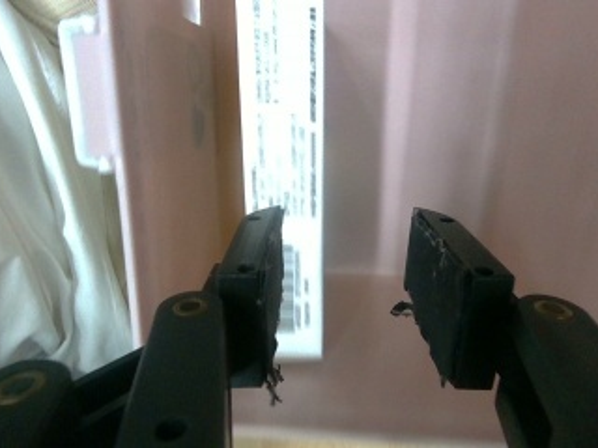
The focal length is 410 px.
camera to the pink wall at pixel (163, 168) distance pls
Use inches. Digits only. 5.6
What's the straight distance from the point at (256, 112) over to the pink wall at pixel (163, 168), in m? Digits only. 0.038
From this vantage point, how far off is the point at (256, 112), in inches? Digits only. 5.4
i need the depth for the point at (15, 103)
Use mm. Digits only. 238
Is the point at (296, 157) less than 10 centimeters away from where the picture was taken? No
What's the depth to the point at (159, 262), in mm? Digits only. 135
